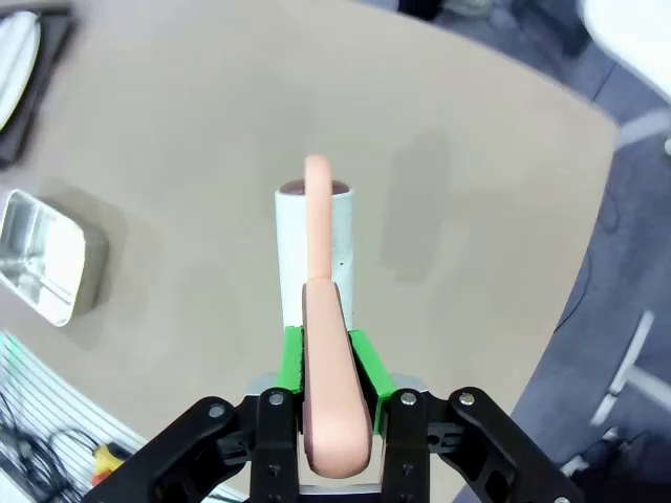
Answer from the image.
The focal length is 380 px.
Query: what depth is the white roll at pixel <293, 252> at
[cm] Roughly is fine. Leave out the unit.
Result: 19
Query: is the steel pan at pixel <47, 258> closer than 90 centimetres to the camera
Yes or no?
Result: yes
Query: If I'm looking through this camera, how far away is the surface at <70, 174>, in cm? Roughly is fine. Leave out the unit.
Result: 41
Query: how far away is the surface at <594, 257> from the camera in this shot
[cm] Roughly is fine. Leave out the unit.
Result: 112
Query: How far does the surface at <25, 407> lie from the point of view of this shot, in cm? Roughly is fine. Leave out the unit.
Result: 61
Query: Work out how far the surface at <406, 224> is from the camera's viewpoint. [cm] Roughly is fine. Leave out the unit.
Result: 37
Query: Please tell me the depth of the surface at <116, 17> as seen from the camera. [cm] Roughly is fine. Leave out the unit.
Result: 40
